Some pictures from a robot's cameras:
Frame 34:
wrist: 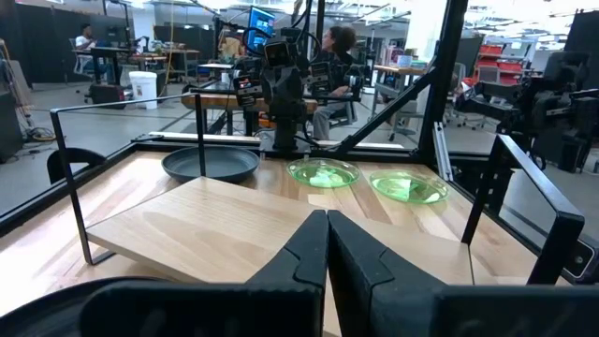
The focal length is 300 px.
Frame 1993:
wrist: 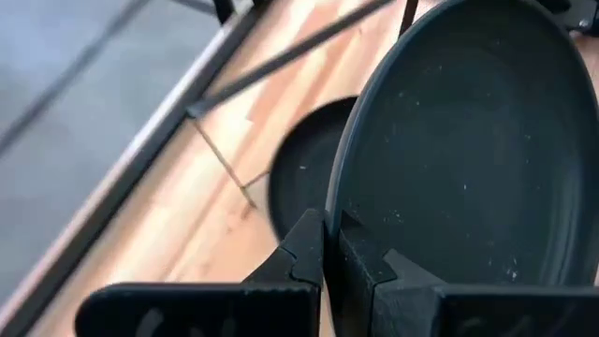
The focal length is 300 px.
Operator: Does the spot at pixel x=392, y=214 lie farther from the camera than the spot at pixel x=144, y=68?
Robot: No.
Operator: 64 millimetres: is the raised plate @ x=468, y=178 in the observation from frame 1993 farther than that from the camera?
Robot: Yes.
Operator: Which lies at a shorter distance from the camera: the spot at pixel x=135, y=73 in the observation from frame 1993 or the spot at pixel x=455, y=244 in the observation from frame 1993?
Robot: Between the spot at pixel x=455, y=244 in the observation from frame 1993 and the spot at pixel x=135, y=73 in the observation from frame 1993, the nearer to the camera turns out to be the spot at pixel x=455, y=244 in the observation from frame 1993.
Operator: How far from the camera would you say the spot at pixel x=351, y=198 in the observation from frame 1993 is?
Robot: The spot at pixel x=351, y=198 in the observation from frame 1993 has a depth from the camera of 113 millimetres.
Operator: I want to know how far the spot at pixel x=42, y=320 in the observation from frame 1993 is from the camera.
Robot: The distance from the camera to the spot at pixel x=42, y=320 in the observation from frame 1993 is 326 millimetres.
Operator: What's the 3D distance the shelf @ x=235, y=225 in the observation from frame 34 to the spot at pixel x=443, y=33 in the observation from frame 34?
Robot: A string stretched from the shelf @ x=235, y=225 in the observation from frame 34 to the spot at pixel x=443, y=33 in the observation from frame 34 would measure 662 millimetres.
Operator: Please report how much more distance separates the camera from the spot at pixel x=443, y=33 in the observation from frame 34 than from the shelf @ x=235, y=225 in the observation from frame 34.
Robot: The range offset of the spot at pixel x=443, y=33 in the observation from frame 34 beyond the shelf @ x=235, y=225 in the observation from frame 34 is 331 millimetres.
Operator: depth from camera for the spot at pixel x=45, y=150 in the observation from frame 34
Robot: The camera's distance to the spot at pixel x=45, y=150 in the observation from frame 34 comes out to 3363 millimetres.
